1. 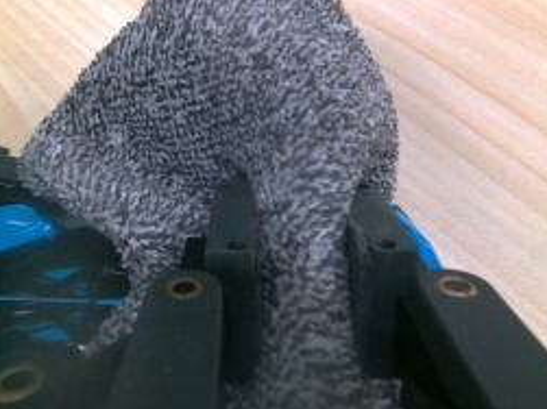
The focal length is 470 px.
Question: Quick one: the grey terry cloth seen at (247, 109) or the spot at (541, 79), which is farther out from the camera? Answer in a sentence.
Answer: Of the pair the spot at (541, 79) and the grey terry cloth seen at (247, 109), the one farther out is the spot at (541, 79).

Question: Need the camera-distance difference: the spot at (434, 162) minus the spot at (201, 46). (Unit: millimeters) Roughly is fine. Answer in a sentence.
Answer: The depth of the spot at (434, 162) minus the depth of the spot at (201, 46) comes out to 70 millimeters.

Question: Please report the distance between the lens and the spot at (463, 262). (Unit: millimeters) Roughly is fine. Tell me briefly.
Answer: The depth of the spot at (463, 262) is 146 millimeters.

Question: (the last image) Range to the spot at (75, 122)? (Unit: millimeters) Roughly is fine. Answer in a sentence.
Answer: The camera sees the spot at (75, 122) at a depth of 94 millimeters.

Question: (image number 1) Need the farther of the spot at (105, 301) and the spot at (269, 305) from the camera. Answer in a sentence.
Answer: Ranking the spot at (105, 301) and the spot at (269, 305) by depth, the farther comes out as the spot at (105, 301).

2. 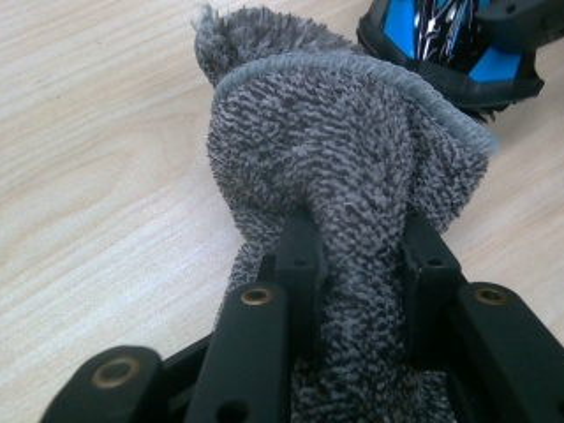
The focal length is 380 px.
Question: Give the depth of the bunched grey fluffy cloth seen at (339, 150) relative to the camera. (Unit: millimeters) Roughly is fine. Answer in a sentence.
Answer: The camera's distance to the bunched grey fluffy cloth seen at (339, 150) comes out to 76 millimeters.

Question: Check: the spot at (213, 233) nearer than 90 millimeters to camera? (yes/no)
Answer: no

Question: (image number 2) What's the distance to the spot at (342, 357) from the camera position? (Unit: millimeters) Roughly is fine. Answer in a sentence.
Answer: The distance between the lens and the spot at (342, 357) is 69 millimeters.

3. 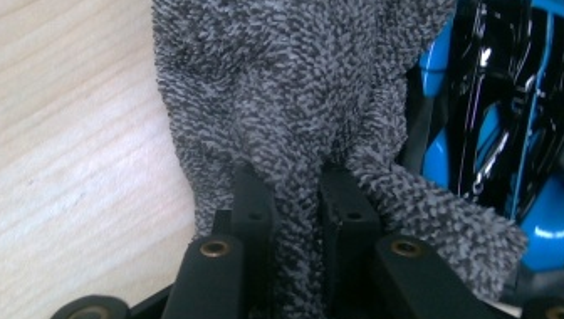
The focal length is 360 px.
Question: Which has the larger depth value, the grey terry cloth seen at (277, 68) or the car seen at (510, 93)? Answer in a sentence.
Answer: Of the grey terry cloth seen at (277, 68) and the car seen at (510, 93), the one sitting further away is the car.

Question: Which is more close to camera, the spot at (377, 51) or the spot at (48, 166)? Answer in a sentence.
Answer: Weighing the spot at (377, 51) against the spot at (48, 166) for camera distance, the nearer is the spot at (377, 51).

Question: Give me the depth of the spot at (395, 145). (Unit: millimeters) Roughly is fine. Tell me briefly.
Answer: The camera depth at the spot at (395, 145) is 95 millimeters.

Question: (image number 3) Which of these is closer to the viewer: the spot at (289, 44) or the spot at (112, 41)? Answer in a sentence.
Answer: Between the spot at (289, 44) and the spot at (112, 41), the lens is nearest to the spot at (289, 44).

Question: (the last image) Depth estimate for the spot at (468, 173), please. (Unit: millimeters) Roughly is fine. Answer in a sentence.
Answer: In camera coordinates, the spot at (468, 173) has a depth of 113 millimeters.

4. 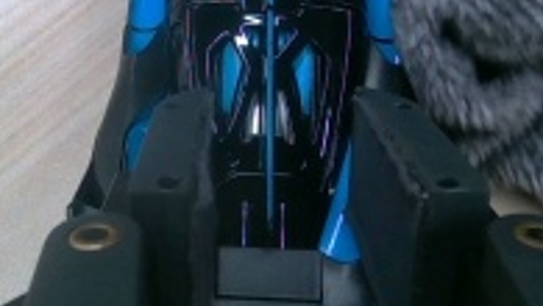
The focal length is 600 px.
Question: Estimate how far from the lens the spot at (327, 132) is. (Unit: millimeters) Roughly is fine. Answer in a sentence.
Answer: The distance between the lens and the spot at (327, 132) is 98 millimeters.

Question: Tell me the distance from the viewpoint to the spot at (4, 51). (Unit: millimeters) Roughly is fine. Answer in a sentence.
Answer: The spot at (4, 51) has a depth from the camera of 150 millimeters.

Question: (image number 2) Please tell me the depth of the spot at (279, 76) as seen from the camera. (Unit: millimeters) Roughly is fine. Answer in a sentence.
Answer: The camera's distance to the spot at (279, 76) comes out to 79 millimeters.

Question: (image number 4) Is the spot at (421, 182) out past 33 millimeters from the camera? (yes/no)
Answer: yes

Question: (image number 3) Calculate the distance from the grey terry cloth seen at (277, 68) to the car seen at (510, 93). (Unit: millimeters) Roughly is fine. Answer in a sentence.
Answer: The 3D distance between the grey terry cloth seen at (277, 68) and the car seen at (510, 93) comes to 78 millimeters.

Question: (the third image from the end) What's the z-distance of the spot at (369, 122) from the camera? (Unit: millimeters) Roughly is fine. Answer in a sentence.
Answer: From where the picture was taken, the spot at (369, 122) is about 78 millimeters away.

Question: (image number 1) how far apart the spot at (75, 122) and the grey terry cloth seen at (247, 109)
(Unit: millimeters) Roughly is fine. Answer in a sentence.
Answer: The real-world distance between the spot at (75, 122) and the grey terry cloth seen at (247, 109) is approximately 36 millimeters.

